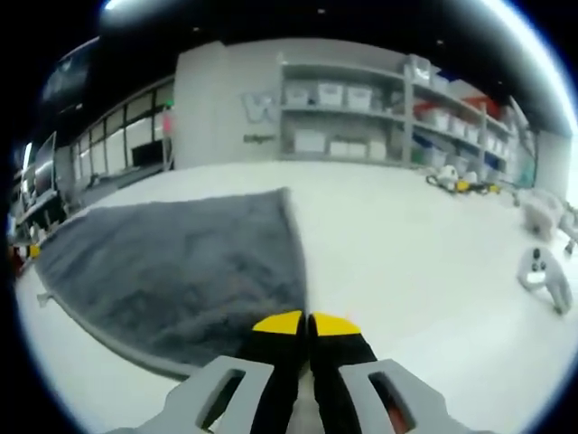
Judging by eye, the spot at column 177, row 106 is 2.04 m from the camera.
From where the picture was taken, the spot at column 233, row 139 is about 2.43 m away.
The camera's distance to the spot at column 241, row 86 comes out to 2.10 m.
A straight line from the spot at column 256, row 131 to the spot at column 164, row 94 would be 2.46 m long.
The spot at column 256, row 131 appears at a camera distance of 2.41 m.
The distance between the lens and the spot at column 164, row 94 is 2.39 m.
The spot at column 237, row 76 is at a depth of 2.02 m.
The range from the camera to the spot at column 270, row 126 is 2.38 m.
